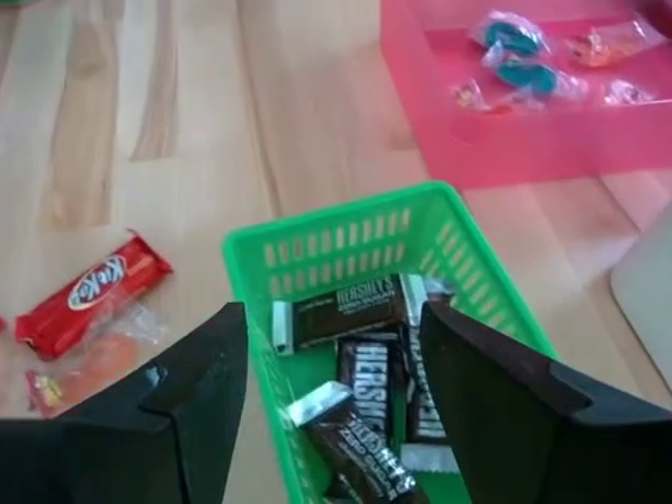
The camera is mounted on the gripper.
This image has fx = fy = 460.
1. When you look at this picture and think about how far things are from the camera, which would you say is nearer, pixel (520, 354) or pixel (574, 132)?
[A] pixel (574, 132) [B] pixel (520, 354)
B
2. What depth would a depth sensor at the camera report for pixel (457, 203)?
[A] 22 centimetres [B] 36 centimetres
A
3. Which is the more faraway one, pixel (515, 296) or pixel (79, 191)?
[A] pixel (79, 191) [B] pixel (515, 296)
A
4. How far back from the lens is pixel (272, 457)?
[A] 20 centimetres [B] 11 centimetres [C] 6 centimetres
A
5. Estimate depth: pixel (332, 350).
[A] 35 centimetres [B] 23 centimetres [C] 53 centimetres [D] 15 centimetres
B
